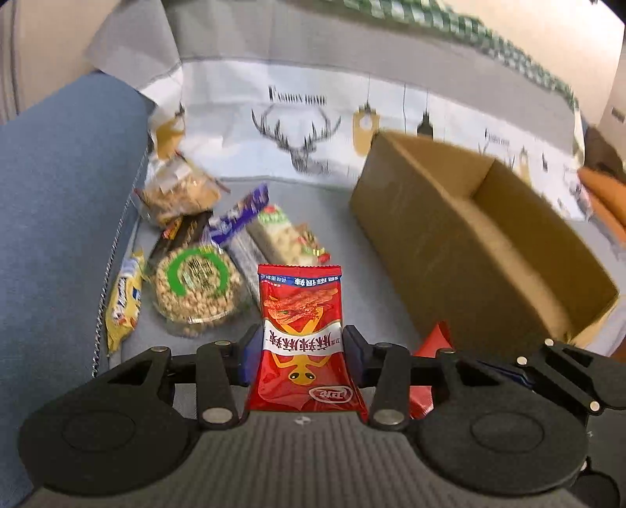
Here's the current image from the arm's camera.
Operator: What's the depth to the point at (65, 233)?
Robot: The depth is 5.8 inches.
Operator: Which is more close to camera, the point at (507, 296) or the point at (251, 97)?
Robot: I'd say the point at (507, 296).
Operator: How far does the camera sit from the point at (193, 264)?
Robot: Close to 10.0 inches.
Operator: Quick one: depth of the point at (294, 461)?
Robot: Depth: 1.8 inches.
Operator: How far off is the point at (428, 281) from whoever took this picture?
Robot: Its depth is about 11.1 inches.
